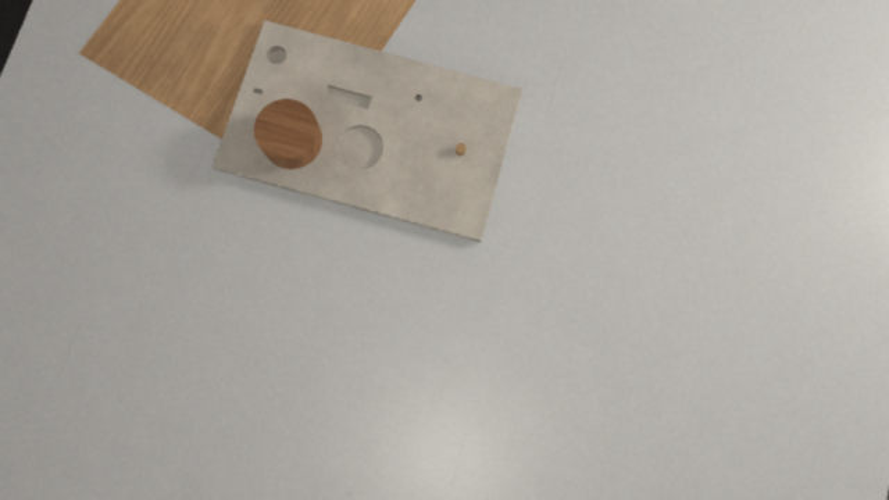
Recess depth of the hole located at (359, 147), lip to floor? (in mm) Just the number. 4
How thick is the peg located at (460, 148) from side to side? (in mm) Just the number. 8
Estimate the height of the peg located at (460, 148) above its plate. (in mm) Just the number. 7
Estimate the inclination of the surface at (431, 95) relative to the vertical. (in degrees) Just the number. 90
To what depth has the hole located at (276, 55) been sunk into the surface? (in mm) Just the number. 7
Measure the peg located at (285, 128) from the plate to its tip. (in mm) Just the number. 24
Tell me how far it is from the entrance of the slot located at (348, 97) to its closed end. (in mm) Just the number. 4
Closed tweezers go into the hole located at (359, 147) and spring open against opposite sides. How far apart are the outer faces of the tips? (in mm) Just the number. 36
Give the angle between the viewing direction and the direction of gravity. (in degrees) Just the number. 11
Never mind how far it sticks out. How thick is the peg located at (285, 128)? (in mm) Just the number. 46
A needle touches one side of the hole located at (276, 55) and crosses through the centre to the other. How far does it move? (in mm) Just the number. 15
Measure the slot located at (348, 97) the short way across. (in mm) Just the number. 11
